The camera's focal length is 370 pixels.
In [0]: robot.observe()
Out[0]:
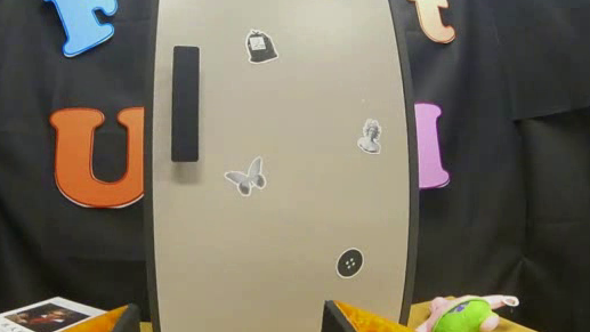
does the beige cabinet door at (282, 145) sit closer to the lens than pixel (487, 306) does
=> yep
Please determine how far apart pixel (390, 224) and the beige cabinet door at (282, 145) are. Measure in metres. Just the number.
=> 0.203
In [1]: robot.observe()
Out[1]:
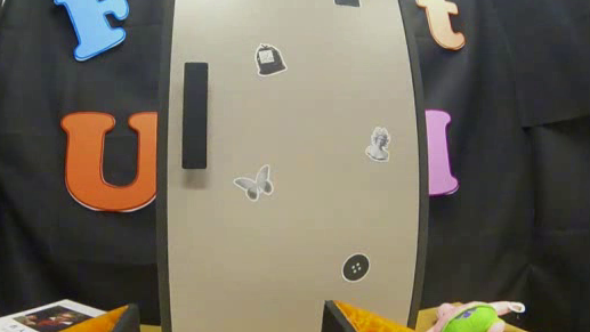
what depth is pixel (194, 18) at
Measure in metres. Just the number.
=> 0.456
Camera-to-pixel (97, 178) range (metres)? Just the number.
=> 0.841
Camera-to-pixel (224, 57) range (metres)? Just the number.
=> 0.462
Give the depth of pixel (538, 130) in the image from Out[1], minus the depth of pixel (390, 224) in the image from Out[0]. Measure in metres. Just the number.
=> 0.504
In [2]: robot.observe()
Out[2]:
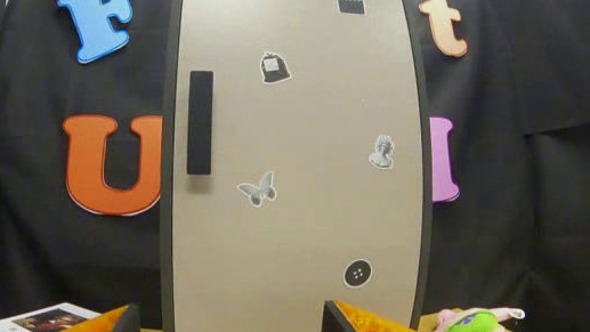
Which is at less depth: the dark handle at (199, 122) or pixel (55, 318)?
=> dark handle at (199, 122)
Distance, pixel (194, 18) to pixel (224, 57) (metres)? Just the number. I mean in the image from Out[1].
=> 0.080
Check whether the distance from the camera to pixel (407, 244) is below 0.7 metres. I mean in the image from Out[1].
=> yep
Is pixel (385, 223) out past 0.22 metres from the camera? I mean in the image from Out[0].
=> yep
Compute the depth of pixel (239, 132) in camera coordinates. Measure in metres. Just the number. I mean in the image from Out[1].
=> 0.462
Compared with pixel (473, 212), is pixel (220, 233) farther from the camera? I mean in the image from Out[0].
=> nope
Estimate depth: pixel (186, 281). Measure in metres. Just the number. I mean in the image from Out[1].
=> 0.443
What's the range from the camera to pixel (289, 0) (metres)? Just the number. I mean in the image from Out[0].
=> 0.457
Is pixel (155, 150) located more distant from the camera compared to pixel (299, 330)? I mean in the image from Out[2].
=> yep
